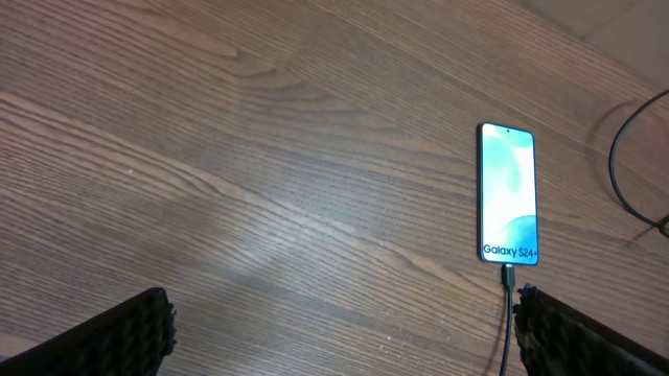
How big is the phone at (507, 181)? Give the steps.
Actual span ≈ 15.8 cm
Opposite edges: (506, 126), (509, 264)
Span in pixels = sqrt((509 - 506)^2 + (264 - 126)^2) = 138 px
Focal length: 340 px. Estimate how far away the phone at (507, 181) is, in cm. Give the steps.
Distance from the camera = focal length * actual span / span in pixels = 340 * 15.8 / 138 = 38.9 cm
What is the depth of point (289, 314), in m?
0.297
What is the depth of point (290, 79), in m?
0.337
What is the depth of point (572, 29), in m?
0.471
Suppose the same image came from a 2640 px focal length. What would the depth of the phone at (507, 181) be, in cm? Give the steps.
Distance from the camera = focal length * actual span / span in pixels = 2640 * 15.8 / 138 = 302.3 cm
